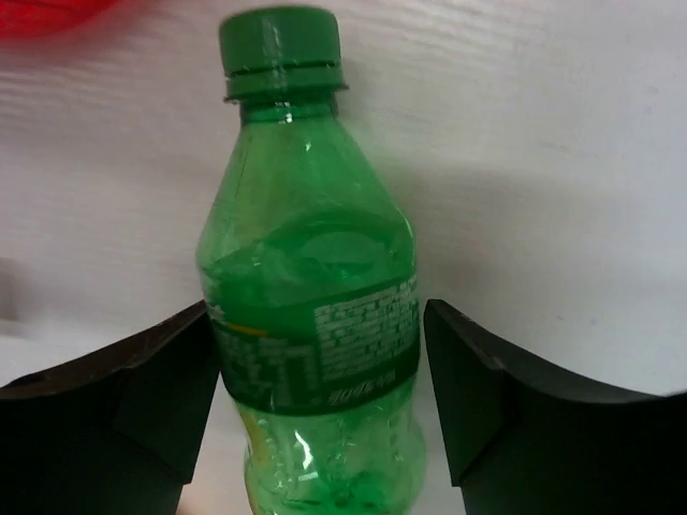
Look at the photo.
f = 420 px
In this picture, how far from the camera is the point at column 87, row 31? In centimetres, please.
13.9 centimeters from the camera.
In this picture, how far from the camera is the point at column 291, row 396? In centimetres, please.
10.8 centimeters from the camera.
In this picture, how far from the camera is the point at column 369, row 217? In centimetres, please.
10.7 centimeters from the camera.
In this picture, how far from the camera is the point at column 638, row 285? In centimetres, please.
14.2 centimeters from the camera.
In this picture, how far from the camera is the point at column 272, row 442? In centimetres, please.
11.8 centimeters from the camera.
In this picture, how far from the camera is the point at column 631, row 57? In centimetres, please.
12.1 centimeters from the camera.
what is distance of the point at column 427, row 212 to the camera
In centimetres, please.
About 14.3 centimeters from the camera.
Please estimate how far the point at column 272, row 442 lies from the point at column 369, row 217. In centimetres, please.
~6.8 centimeters
